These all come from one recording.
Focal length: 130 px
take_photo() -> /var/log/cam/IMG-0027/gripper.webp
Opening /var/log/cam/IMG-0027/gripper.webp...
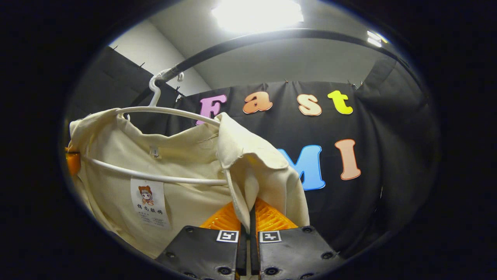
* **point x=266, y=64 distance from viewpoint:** 1.98m
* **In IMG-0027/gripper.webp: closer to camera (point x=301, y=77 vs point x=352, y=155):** Point x=352, y=155
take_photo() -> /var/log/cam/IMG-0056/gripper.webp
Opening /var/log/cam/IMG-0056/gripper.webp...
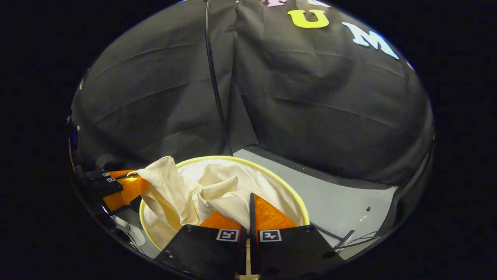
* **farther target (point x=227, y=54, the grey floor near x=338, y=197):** Point x=227, y=54
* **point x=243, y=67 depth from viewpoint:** 0.71m
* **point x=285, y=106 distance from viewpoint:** 0.68m
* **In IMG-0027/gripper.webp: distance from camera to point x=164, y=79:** 0.14m
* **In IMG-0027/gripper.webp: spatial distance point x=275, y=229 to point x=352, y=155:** 0.82m
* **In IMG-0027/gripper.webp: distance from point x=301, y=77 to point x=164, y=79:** 2.84m
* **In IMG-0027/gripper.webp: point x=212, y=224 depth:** 0.08m
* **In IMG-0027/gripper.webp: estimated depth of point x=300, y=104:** 0.81m
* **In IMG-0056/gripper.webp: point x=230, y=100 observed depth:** 0.80m
